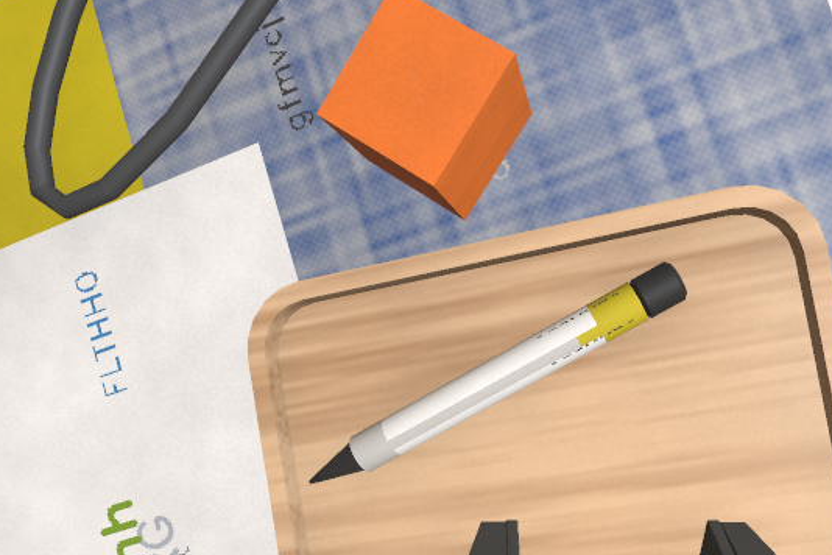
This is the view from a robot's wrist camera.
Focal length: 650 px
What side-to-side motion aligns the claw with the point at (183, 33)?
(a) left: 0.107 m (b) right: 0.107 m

a

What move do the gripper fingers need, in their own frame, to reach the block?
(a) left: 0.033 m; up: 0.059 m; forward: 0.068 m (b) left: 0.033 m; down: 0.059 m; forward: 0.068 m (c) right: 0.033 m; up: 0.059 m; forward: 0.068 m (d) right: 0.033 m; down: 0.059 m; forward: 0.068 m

a

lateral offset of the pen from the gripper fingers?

Left: 0.015 m.

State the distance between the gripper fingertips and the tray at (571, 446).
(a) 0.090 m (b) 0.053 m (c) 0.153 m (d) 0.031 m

b

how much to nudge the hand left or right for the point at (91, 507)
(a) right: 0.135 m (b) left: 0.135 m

b

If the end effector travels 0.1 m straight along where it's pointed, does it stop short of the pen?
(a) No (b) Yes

a

